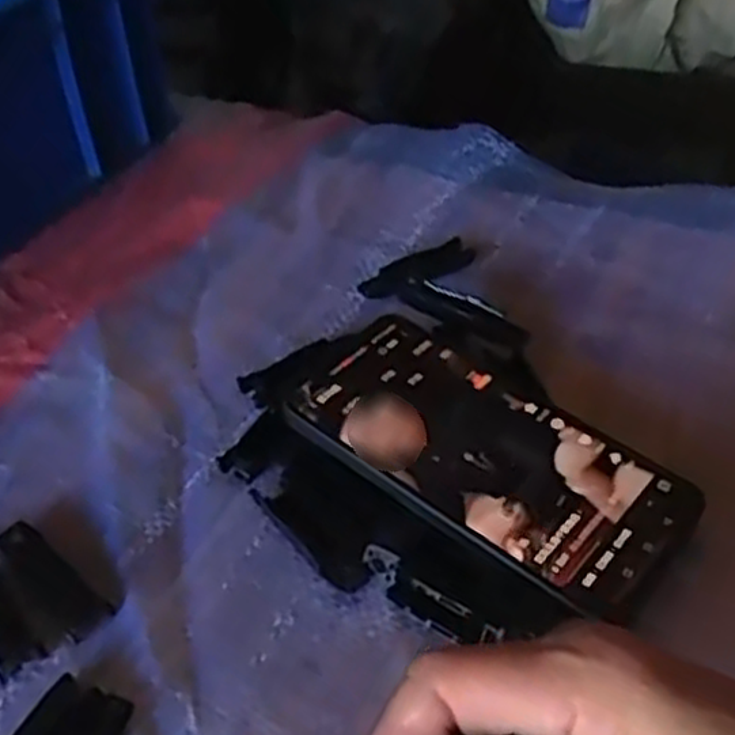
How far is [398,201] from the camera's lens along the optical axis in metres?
0.549

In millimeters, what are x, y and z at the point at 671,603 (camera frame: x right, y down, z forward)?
(111, 86, 331)

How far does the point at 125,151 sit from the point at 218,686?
394 millimetres

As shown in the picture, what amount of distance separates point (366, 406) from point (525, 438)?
6.7 cm

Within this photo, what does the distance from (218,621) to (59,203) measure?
0.324 metres

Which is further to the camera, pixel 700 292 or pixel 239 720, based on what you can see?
pixel 700 292

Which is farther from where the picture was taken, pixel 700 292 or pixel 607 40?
pixel 607 40

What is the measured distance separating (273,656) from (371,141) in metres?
0.371

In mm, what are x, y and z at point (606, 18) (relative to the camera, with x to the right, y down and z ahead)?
(268, -391, 1032)

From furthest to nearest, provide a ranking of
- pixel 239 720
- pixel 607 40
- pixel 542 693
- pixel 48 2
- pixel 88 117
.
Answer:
pixel 607 40 → pixel 88 117 → pixel 48 2 → pixel 239 720 → pixel 542 693

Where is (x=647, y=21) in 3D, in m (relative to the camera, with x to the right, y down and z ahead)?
(0.315, -0.389, 1.034)

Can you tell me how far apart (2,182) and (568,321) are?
1.065 ft

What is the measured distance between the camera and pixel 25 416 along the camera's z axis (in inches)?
17.13

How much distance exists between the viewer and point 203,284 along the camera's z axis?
0.506 m

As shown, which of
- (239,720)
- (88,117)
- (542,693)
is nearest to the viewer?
(542,693)

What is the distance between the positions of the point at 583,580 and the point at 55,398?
0.854ft

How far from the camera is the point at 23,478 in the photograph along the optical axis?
40.9 cm

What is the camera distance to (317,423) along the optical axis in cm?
37.9

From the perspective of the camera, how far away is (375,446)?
37.0 centimetres

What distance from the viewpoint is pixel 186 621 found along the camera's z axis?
1.145 feet

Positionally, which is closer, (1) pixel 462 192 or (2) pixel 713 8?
(1) pixel 462 192

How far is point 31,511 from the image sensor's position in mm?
392

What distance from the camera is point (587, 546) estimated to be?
1.109ft
